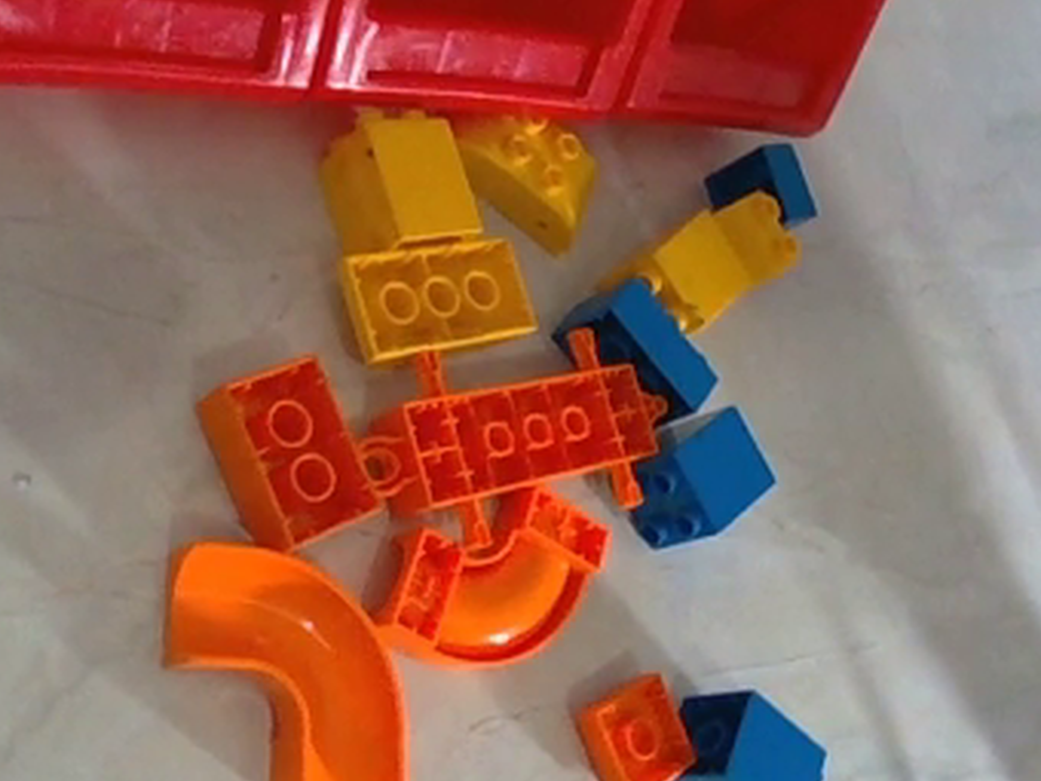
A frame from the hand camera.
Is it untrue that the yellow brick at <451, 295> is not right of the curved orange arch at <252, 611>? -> yes
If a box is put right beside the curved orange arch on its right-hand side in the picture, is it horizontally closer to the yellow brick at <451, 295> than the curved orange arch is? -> yes
